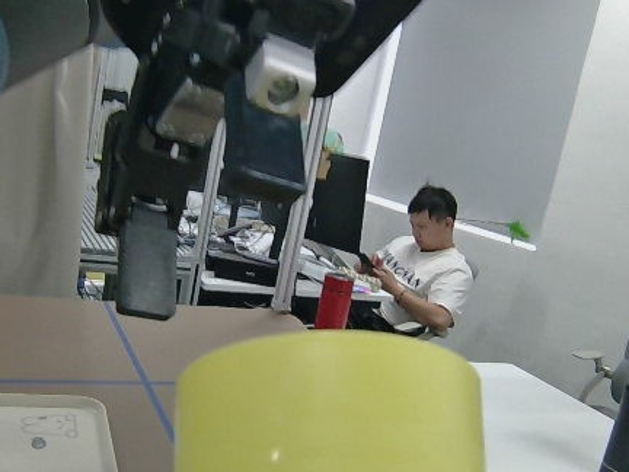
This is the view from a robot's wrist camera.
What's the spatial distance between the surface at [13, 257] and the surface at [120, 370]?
roughly 974 mm
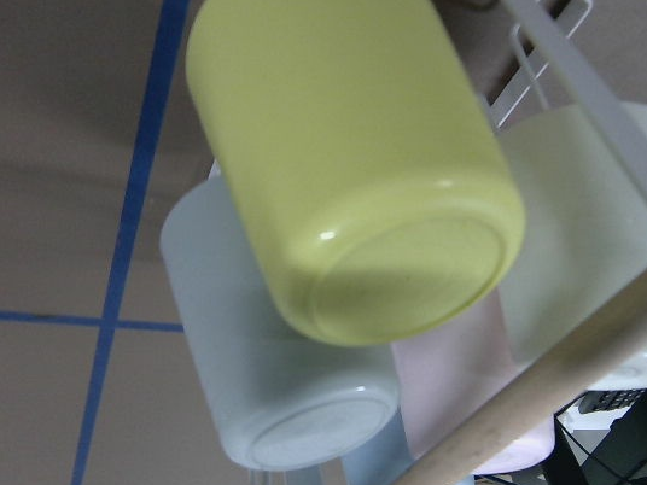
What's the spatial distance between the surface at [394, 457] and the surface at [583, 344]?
roughly 134 mm
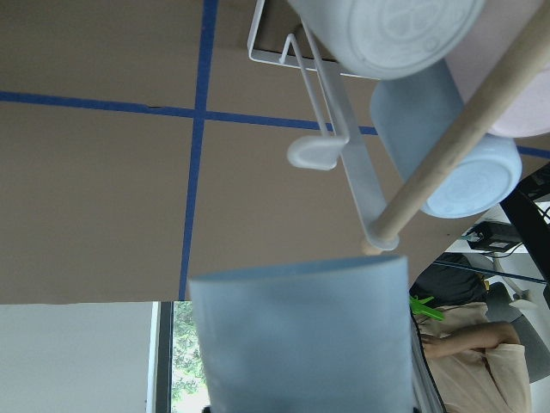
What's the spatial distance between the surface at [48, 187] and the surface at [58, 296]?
roughly 255 mm
